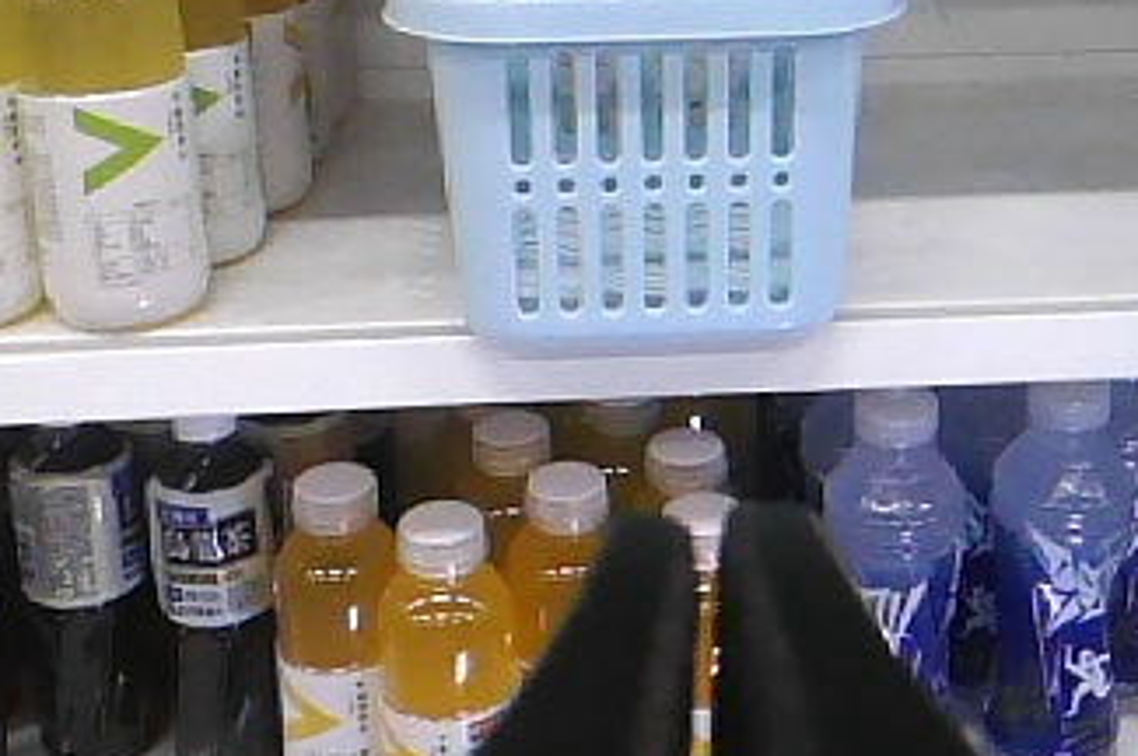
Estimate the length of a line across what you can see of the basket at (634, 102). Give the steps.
Real span ≈ 15.7 cm
Opposite edges: (439, 109), (855, 95)
Span in pixels = √((855 − 439)² + (109 − 95)²) = 416 px
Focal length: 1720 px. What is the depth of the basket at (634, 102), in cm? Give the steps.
Depth = focal length × real span / span in pixels = 1720 × 15.7 / 416 = 64.9 cm
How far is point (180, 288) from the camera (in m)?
0.71
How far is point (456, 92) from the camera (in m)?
0.64
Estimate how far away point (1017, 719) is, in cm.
88.6
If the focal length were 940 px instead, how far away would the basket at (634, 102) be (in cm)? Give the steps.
Depth = focal length × real span / span in pixels = 940 × 15.7 / 416 = 35.5 cm
